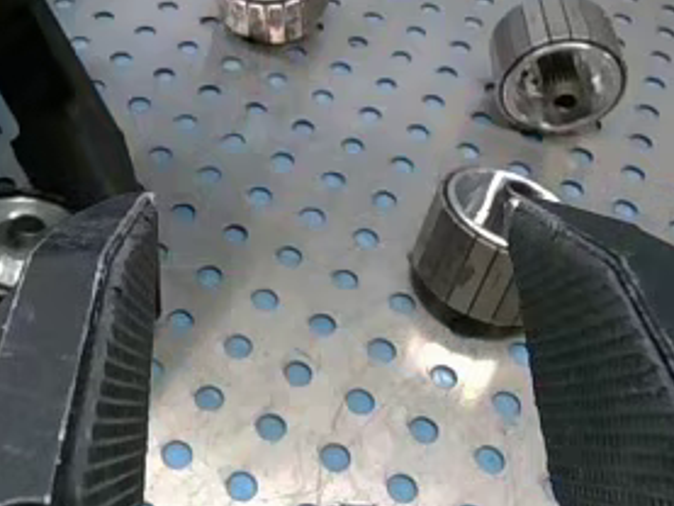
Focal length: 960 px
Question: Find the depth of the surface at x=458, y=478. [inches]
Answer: Close to 8.2 in.

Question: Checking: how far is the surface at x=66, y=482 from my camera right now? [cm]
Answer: Somewhere near 6.1 cm.

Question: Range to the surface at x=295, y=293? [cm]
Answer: It's roughly 23.0 cm from the lens.

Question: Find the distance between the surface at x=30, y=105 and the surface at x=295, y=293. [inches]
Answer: I'd say 3.0 in.

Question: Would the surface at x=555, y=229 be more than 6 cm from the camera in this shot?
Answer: Yes.

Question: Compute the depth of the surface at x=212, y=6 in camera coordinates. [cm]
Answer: Maybe 29.7 cm.

